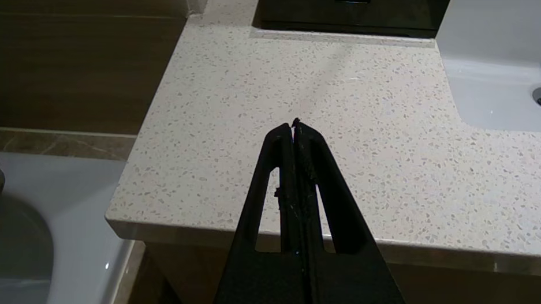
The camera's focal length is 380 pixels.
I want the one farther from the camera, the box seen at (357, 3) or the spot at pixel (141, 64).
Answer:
It's the spot at pixel (141, 64).
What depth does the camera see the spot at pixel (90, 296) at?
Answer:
That's 48.5 centimetres.
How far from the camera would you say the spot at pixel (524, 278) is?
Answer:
I'd estimate 31.6 centimetres.
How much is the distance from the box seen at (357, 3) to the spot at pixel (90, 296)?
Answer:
About 50.0 centimetres.
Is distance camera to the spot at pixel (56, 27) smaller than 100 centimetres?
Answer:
yes
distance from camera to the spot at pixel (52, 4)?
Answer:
49.7 centimetres from the camera.
